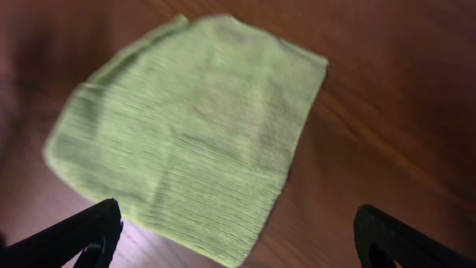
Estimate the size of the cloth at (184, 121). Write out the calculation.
Actual size ≈ 30.0 cm
Edges: (137, 222), (233, 19)
Size in pixels = √((233 − 137)² + (222 − 19)²) = 225 px
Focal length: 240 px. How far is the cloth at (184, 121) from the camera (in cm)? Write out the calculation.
Distance = focal length × actual size ÷ size in pixels = 240 × 30.0 ÷ 225 = 32.0 cm
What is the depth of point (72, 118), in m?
0.307
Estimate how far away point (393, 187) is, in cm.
29.9
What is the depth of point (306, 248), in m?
0.299
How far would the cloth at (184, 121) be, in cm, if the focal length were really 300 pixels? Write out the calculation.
Distance = focal length × actual size ÷ size in pixels = 300 × 30.0 ÷ 225 = 40.0 cm
